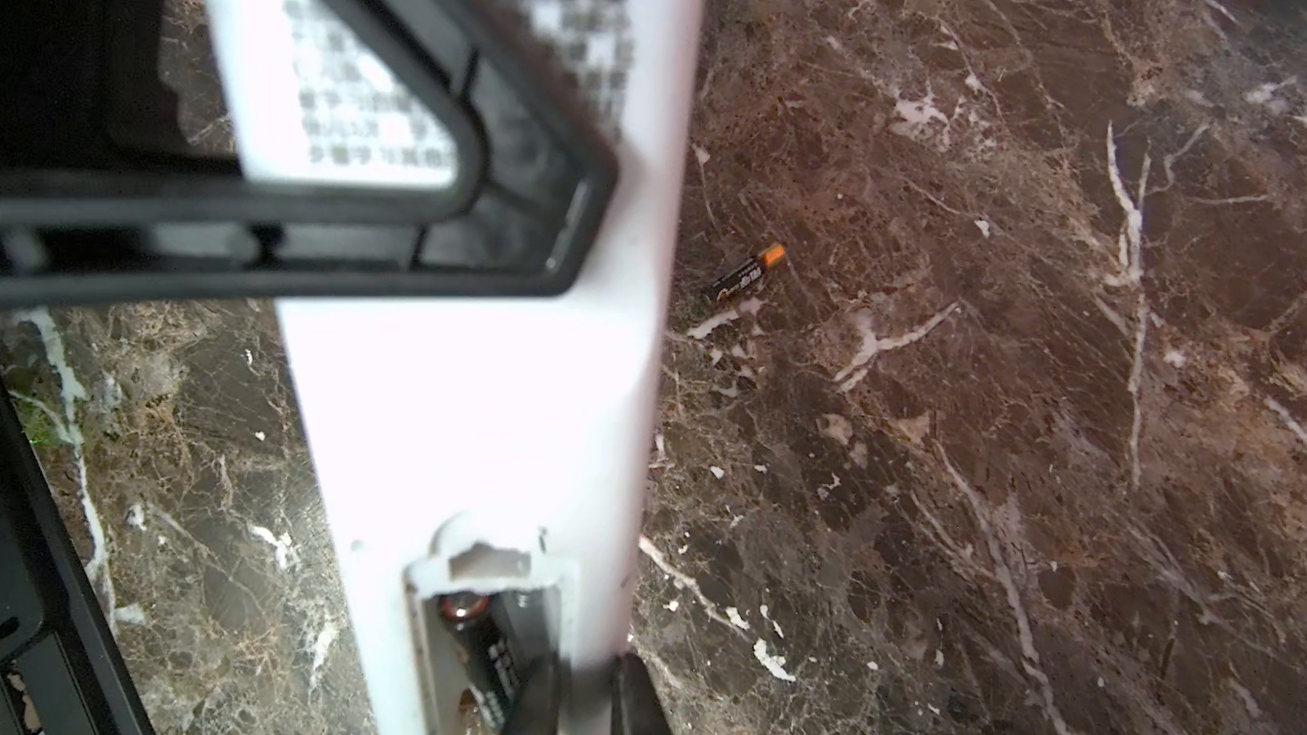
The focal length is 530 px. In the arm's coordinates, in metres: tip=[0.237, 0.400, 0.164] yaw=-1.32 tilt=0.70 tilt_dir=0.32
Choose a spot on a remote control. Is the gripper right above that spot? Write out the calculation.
Remote control: at (484, 400)
Where the gripper would land: (573, 686)
Offset right in the image ~ -0.009 m
Offset up in the image ~ 0.041 m
Image right, in the arm's axes = (cos(yaw), sin(yaw)) = (cos(-1.32), sin(-1.32)) = (0.248, -0.969)
Image up, in the arm's axes = (-sin(yaw), cos(yaw)) = (0.969, 0.248)
Move = offset right * image right + offset up * image up = -0.009 * (0.248, -0.969) + 0.041 * (0.969, 0.248) = (0.037, 0.019) m
Goal = tip + move = (0.237, 0.400) + (0.037, 0.019) = (0.274, 0.419) m
Length of the move = sqrt(0.037**2 + 0.019**2) = 0.042 m
Lined up (within 0.02 m)? 0.042 >= 0.02, so no
